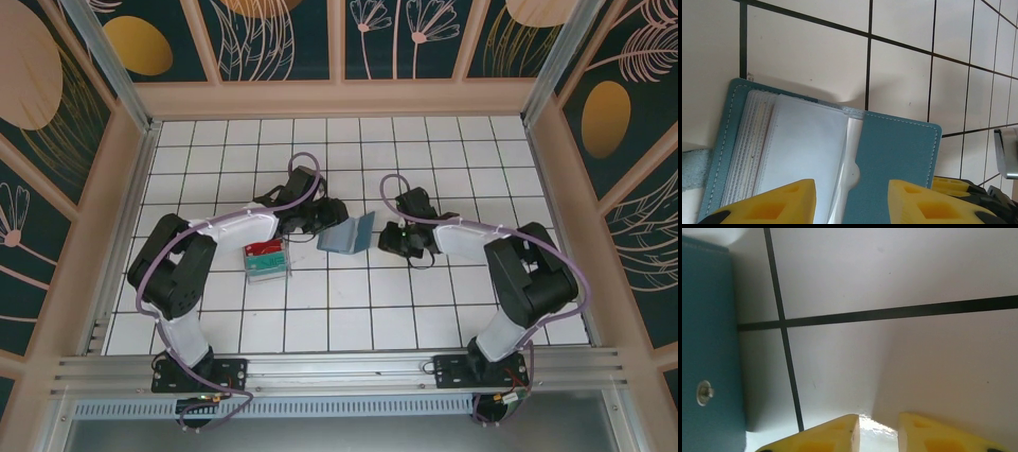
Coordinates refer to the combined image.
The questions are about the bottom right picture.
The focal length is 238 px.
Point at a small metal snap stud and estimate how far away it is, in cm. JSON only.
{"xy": [705, 392], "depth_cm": 10.2}
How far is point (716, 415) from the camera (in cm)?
11.0
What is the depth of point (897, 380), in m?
0.091
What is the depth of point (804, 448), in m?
0.072
